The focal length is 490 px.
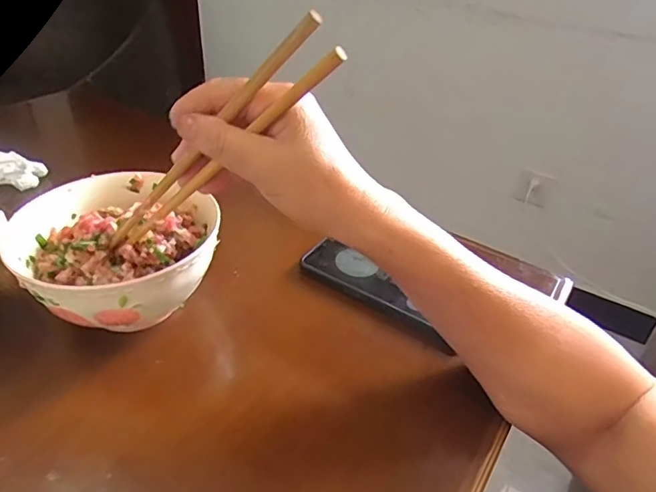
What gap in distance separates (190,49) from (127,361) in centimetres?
156.5

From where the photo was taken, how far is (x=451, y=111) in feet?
5.285

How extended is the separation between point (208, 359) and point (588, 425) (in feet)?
0.867

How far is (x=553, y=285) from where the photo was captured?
0.473 m

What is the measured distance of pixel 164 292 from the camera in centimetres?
33.5

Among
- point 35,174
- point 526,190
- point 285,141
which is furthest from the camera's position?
point 526,190

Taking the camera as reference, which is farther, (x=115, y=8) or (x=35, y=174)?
(x=115, y=8)

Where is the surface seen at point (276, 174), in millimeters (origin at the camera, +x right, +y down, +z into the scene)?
(-29, -40, 274)

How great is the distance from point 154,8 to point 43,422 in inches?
62.46

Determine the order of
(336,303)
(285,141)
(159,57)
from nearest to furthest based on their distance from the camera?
(285,141), (336,303), (159,57)

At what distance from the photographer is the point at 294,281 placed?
439mm

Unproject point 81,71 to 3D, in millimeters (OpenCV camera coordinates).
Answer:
(-832, -588, 1660)

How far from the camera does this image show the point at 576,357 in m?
0.311

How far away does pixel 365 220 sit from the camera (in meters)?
0.284

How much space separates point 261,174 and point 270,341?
0.517 ft

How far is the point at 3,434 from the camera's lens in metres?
0.314

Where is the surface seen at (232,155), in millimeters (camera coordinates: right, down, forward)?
(-54, -51, 275)

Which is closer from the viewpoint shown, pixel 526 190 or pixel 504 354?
pixel 504 354

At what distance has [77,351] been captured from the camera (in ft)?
1.228

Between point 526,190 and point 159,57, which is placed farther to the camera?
point 159,57

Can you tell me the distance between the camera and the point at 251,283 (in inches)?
17.27

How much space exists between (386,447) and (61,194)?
12.68 inches

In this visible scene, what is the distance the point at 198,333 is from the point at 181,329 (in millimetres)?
16
